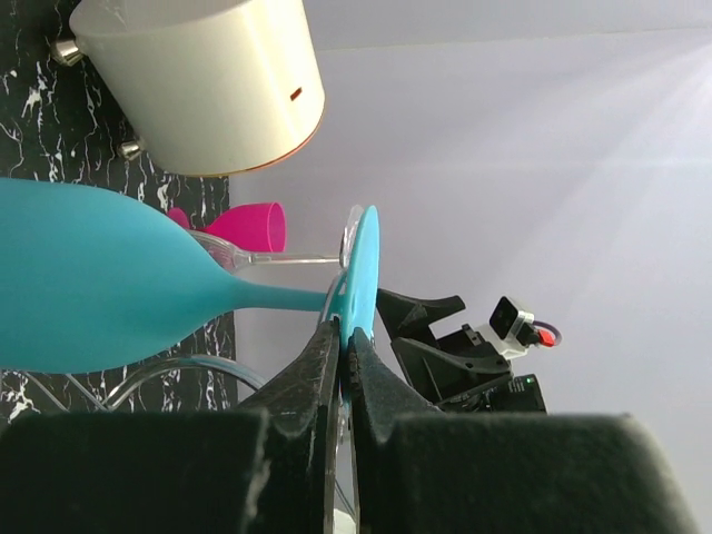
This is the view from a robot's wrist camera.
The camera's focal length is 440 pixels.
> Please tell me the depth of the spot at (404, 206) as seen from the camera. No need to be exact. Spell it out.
Eighty-six centimetres
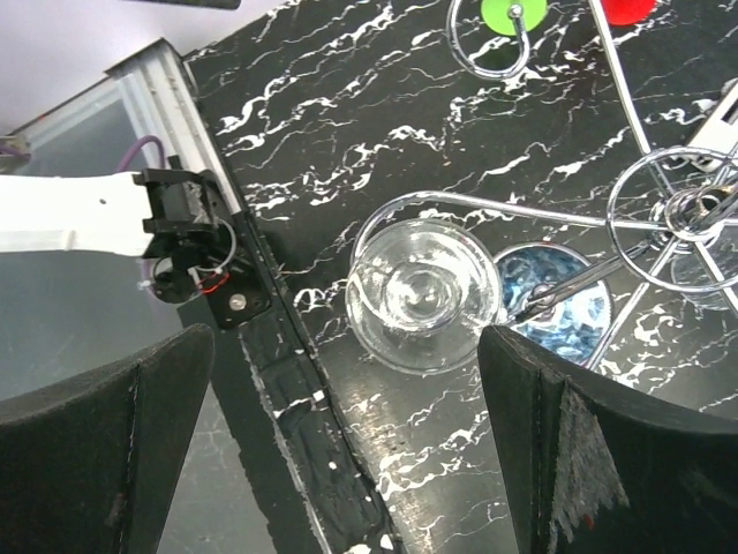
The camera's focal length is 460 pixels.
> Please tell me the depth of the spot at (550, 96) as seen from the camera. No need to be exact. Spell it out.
Fifty-one centimetres
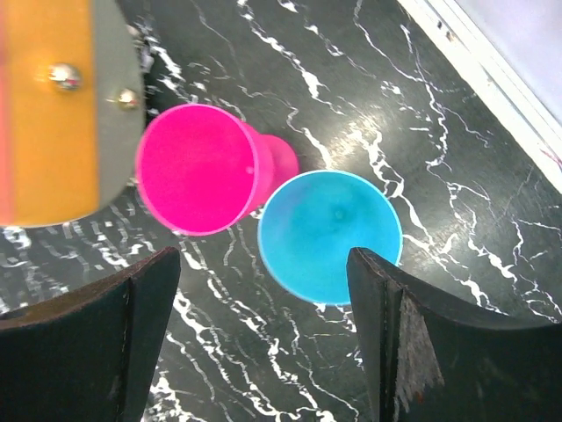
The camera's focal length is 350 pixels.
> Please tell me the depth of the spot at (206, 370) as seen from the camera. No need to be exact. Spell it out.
Forty-two centimetres
